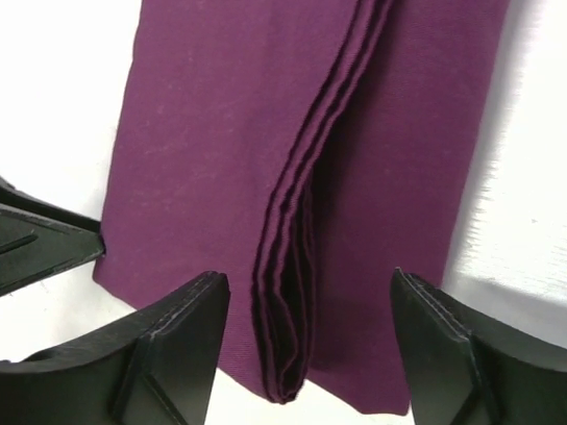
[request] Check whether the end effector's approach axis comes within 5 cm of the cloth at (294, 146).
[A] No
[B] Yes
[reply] B
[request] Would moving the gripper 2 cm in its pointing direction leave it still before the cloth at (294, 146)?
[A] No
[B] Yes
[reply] B
